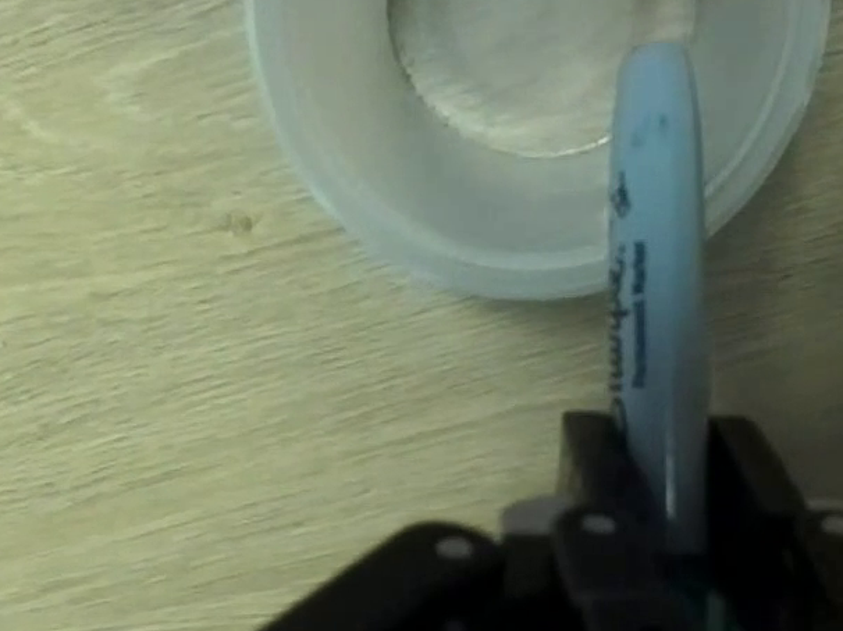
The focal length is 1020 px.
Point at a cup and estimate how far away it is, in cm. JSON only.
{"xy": [451, 7], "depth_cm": 27.1}
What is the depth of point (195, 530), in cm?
34.7
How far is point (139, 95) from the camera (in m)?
0.288
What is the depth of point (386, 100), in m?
0.263
